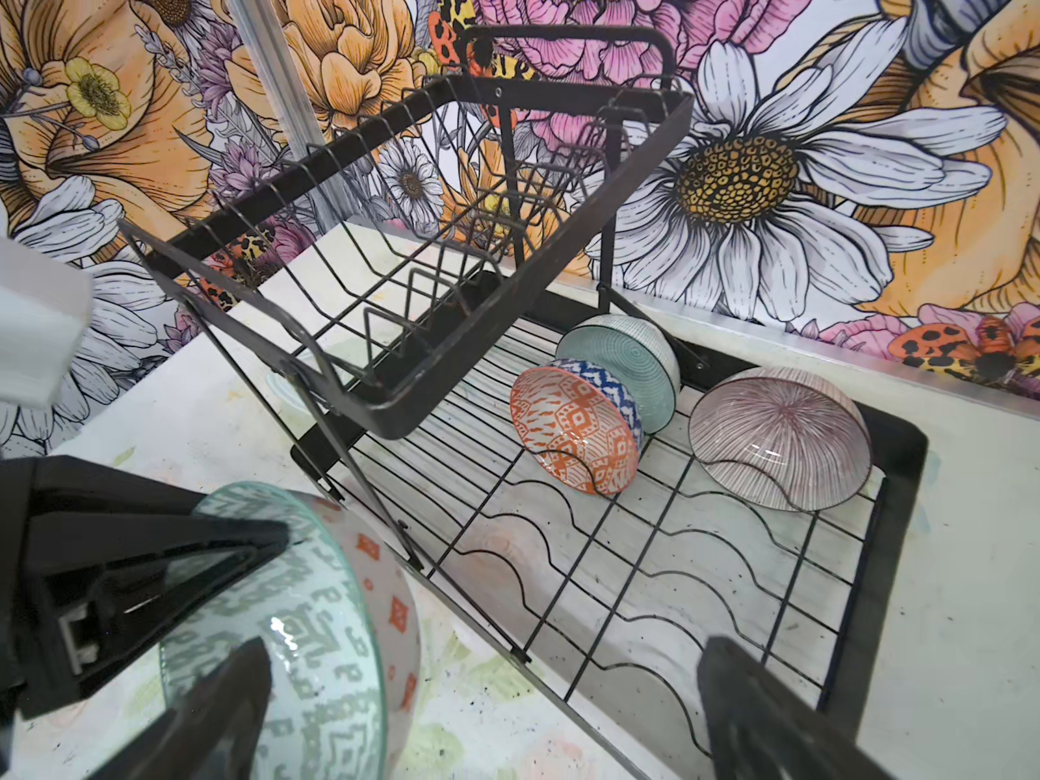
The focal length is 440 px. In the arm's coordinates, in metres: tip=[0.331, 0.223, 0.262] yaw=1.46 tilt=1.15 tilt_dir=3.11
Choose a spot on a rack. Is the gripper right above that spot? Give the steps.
Rack: pixel (900, 459)
Going straight down, the gripper lands at: (545, 747)
Error right in the picture ≈ 0.272 m
Error up in the picture ≈ 0.151 m
Picture right, in the arm's axes = (cos(yaw), sin(yaw)) = (cos(1.46), sin(1.46)) = (0.111, 0.994)
Picture up, in the arm's axes = (-sin(yaw), cos(yaw)) = (-0.994, 0.111)
Move = error right × picture right + error up × picture up = 0.272 × (0.111, 0.994) + 0.151 × (-0.994, 0.111) = (-0.120, 0.287) m
New position = tip + move = (0.331, 0.223) + (-0.120, 0.287) = (0.211, 0.510) m
Length of the move = √((-0.120)² + 0.287²) = 0.311 m
Lined up (within 0.02 m)? 0.311 ≥ 0.02, so no
